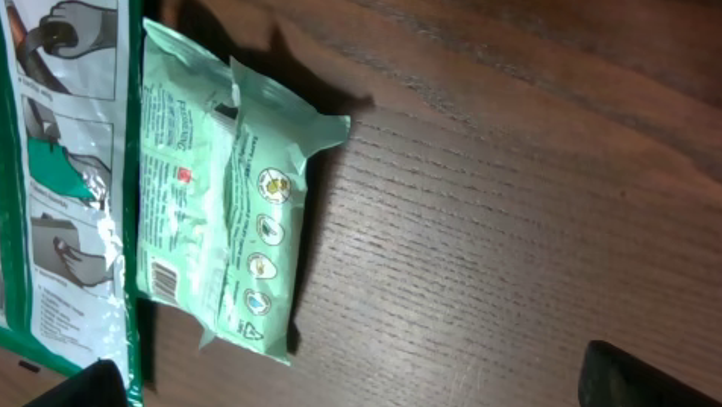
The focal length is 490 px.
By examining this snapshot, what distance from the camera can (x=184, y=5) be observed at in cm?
18.4

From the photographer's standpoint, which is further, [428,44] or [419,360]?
[419,360]

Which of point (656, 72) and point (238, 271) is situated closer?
point (656, 72)

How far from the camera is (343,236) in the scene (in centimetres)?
19.9

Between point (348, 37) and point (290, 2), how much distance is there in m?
0.024

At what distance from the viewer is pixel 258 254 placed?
183 millimetres

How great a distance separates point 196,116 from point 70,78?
0.059 m

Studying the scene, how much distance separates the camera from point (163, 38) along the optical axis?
0.174 metres

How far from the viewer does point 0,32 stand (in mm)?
193

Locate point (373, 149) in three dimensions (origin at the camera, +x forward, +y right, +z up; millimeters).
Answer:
(183, 5, 20)

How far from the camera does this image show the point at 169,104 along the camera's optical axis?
0.175 meters

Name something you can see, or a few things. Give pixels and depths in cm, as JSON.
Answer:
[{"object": "small packet", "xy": [223, 224], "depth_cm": 18.7}]

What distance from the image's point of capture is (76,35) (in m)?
0.180

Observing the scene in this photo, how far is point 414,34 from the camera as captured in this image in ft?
0.542

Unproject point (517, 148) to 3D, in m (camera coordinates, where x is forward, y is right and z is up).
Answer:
(0.169, 0.053, 0.019)

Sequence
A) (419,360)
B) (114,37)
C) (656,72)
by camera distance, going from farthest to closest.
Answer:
1. (419,360)
2. (114,37)
3. (656,72)

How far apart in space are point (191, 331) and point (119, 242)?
2.45 inches

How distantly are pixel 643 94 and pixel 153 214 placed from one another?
7.06 inches
